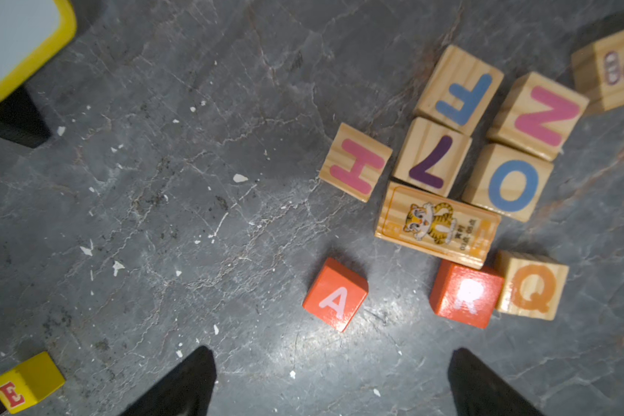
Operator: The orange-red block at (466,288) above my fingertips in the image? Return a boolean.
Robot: True
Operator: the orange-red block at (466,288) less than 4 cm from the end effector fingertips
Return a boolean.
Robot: False
